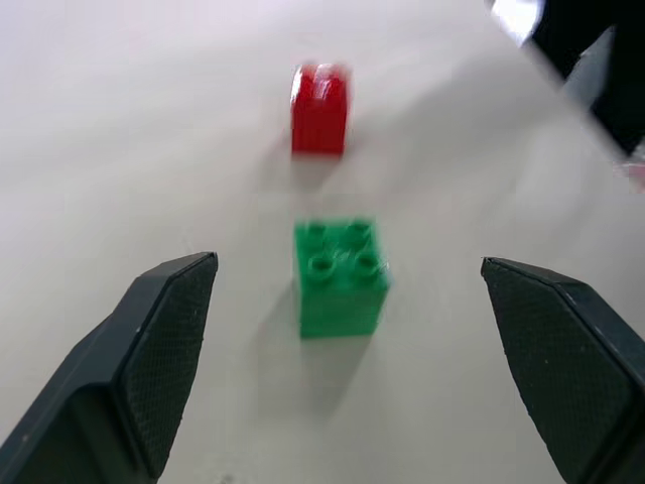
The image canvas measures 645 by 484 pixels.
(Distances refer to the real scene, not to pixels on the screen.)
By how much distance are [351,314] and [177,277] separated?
0.328ft

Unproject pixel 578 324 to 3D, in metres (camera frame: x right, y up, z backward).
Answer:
(0.044, -0.014, -0.068)

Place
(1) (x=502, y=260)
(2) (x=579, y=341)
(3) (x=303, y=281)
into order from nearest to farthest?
(2) (x=579, y=341)
(1) (x=502, y=260)
(3) (x=303, y=281)

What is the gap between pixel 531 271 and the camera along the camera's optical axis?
3.41 inches

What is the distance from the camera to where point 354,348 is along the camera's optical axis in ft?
0.58

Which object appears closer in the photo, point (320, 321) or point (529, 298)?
point (529, 298)

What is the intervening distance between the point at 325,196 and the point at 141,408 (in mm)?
191

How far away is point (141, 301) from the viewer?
0.07 meters

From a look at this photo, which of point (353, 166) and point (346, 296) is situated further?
point (353, 166)

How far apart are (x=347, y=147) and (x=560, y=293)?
214 millimetres

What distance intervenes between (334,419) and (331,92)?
179 mm

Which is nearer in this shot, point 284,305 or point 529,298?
point 529,298

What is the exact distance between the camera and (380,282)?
15.5 cm

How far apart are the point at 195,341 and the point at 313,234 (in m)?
0.09

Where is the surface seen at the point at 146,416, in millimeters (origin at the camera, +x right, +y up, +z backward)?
(-28, -28, -63)

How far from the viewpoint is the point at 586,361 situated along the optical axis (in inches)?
2.58

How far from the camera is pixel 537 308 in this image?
0.262ft

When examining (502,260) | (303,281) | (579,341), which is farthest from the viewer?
(303,281)

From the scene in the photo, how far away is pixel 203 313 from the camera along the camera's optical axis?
9.4 cm

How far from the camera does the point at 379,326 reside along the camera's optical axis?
18.4 cm

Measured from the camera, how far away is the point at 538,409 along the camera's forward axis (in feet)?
0.25

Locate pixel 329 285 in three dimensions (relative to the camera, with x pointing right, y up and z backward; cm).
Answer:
(0.3, -1.6, -15.5)
